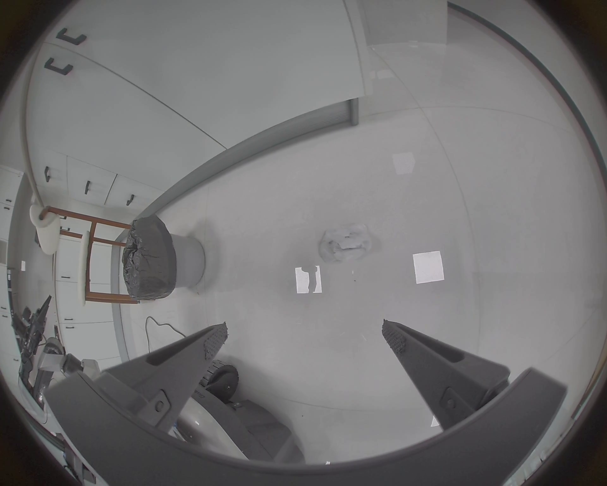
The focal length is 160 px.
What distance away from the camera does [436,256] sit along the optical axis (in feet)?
0.940

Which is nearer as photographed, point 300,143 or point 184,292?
point 300,143

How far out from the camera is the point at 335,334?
34.4 cm

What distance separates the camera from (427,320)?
274mm

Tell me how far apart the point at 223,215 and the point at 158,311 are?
28.24 inches

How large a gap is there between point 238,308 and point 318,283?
0.268 metres

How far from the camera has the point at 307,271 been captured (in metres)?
0.392

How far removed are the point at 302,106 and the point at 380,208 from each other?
0.298 m

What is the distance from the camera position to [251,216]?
485 mm

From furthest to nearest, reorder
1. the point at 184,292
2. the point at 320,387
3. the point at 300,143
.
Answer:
the point at 184,292, the point at 300,143, the point at 320,387

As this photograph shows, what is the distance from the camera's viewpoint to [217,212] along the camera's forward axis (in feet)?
1.812

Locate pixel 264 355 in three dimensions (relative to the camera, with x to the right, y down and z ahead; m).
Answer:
(-0.109, 0.320, 0.404)

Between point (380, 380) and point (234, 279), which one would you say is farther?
point (234, 279)

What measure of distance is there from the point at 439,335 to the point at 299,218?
434mm

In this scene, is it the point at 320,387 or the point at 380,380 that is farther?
the point at 320,387

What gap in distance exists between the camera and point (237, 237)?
0.494m

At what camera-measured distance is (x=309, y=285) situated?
385mm

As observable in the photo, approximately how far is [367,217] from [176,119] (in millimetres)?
512

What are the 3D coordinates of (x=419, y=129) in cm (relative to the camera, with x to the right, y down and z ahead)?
(32.0, -30.9, 32.7)

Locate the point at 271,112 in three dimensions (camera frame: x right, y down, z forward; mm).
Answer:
(-72, -307, 317)

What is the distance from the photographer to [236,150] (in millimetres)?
483

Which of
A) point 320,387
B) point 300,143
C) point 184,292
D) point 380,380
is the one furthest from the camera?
point 184,292

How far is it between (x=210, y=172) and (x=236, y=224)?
28.8cm
